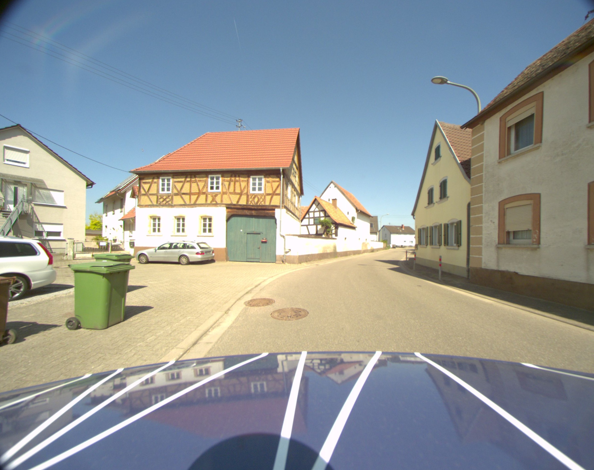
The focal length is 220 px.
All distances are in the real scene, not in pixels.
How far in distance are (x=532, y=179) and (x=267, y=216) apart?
12.7 meters

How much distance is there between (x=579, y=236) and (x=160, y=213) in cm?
2015

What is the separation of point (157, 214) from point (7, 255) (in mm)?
11951

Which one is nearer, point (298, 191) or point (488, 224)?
point (488, 224)

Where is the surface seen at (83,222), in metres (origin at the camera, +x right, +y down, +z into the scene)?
(-18.42, -1.00, 19.68)

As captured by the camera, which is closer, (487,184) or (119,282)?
(119,282)

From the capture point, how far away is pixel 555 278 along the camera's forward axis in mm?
5313

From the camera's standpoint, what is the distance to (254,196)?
15.4 metres

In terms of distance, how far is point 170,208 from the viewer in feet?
53.6

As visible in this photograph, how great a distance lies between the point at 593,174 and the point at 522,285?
3.13 meters

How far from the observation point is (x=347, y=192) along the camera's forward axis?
32.3 metres

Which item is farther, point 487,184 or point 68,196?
point 68,196

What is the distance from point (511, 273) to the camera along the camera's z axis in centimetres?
642

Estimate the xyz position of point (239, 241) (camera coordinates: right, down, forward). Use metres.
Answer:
(-4.09, 0.46, 15.74)

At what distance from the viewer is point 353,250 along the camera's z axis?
85.3 feet

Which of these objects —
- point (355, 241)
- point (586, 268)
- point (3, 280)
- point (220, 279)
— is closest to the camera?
point (586, 268)

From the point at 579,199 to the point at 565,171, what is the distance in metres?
0.79

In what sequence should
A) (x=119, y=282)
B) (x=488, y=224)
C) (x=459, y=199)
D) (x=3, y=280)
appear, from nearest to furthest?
(x=119, y=282) < (x=3, y=280) < (x=488, y=224) < (x=459, y=199)

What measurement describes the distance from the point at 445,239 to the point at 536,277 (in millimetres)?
6070

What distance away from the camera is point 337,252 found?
21.4 metres

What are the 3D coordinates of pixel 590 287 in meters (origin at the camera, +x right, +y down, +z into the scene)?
(6.56, 1.17, 4.67)

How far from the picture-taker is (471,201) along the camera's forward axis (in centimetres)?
801

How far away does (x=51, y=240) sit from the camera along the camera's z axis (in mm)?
18151
